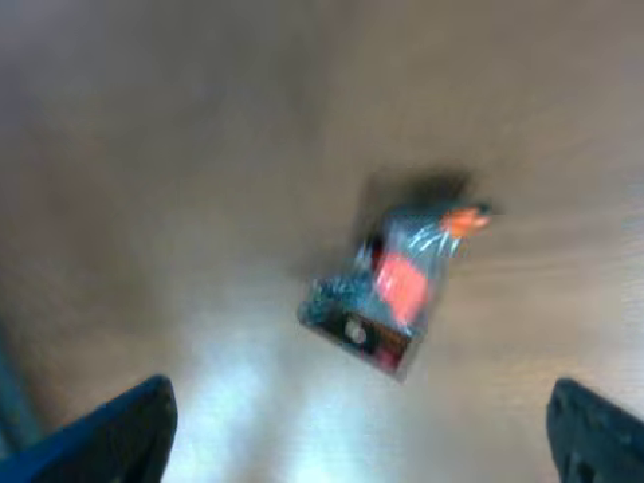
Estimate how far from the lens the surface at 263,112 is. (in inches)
11.7
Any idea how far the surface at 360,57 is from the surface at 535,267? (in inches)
6.3
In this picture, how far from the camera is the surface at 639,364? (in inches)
8.9
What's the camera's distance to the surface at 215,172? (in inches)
13.1
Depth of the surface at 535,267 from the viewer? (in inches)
9.4
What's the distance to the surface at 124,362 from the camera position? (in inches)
18.1
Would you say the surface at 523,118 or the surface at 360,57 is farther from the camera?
surface at 360,57
